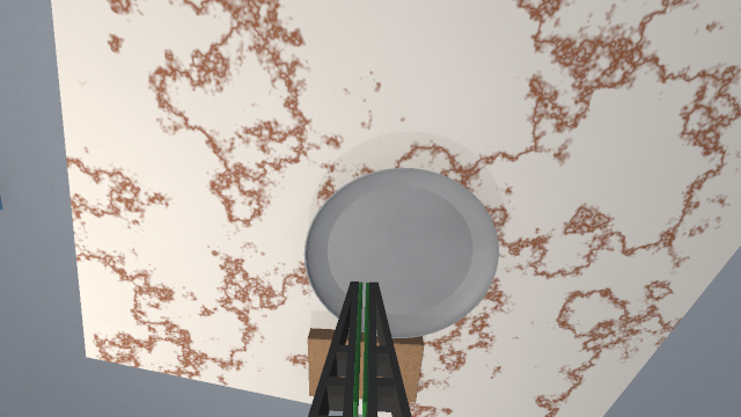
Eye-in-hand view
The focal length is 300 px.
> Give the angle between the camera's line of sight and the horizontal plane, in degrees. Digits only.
69
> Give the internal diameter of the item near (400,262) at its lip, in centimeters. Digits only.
15.6
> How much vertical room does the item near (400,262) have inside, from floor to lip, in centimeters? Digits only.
1.1
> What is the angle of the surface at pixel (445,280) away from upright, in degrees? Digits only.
90
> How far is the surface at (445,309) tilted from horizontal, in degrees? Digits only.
28
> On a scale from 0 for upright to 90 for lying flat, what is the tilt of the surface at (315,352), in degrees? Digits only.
90
